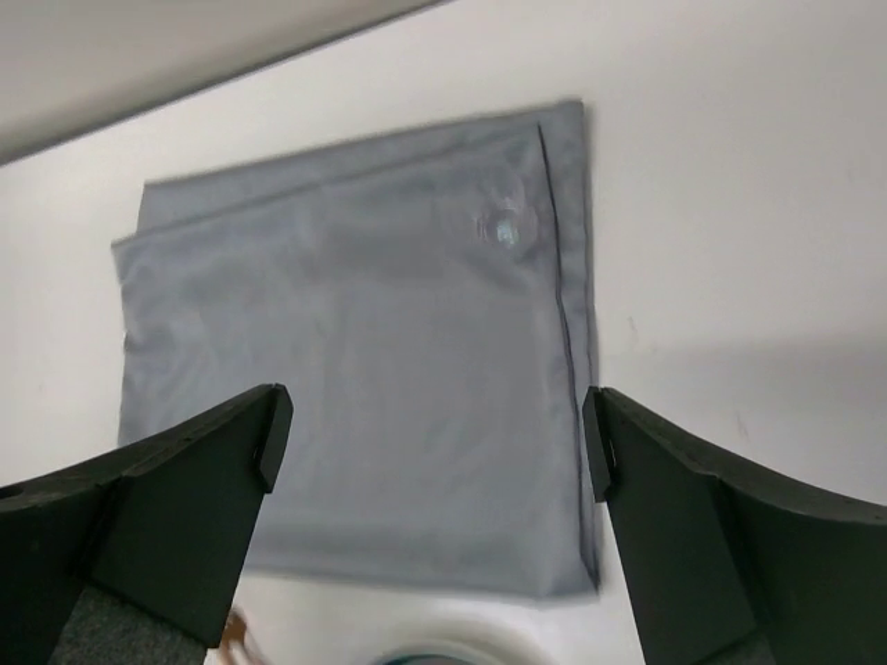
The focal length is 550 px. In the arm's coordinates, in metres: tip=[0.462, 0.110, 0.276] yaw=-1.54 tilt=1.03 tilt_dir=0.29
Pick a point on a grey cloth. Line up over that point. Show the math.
Grey cloth: pixel (405, 291)
Where the gripper would land: (593, 392)
Error right in the image ~ -0.146 m
Error up in the image ~ 0.080 m
Image right, in the arm's axes = (cos(yaw), sin(yaw)) = (cos(-1.54), sin(-1.54)) = (0.031, -1.000)
Image up, in the arm's axes = (-sin(yaw), cos(yaw)) = (1.000, 0.031)
Move = error right * image right + error up * image up = -0.146 * (0.031, -1.000) + 0.080 * (1.000, 0.031) = (0.075, 0.148) m
Target = tip + move = (0.462, 0.110) + (0.075, 0.148) = (0.537, 0.258) m
Length of the move = sqrt(0.075**2 + 0.148**2) = 0.166 m
Lined up before the move (within 0.02 m)? 0.166 >= 0.02, so no
